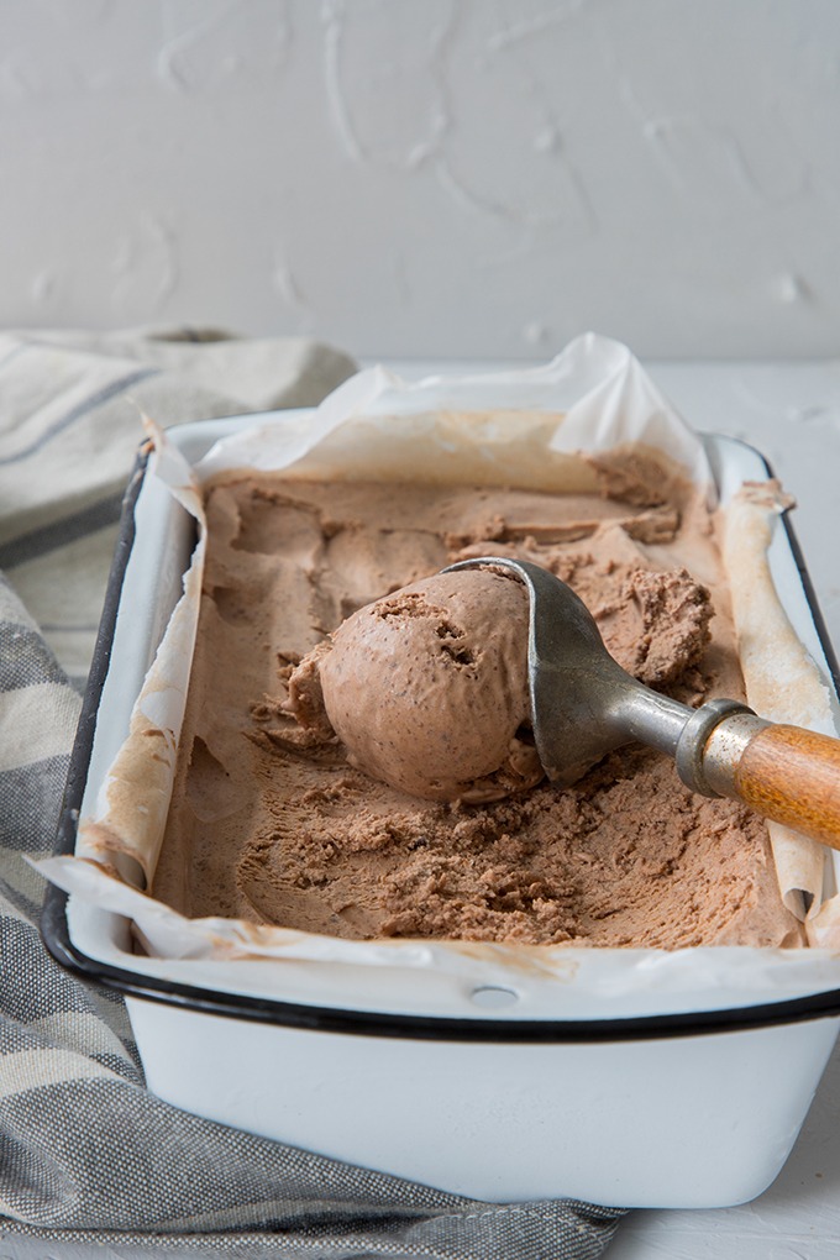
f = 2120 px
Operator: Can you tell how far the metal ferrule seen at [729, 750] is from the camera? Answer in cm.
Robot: approximately 47.9cm
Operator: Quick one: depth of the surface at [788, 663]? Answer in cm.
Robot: approximately 52.5cm
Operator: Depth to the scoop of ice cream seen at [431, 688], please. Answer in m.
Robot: approximately 0.511m
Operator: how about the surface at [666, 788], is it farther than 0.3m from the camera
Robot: yes
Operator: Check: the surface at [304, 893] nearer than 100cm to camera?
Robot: yes
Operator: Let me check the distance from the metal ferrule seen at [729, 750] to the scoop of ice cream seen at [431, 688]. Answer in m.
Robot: approximately 0.076m
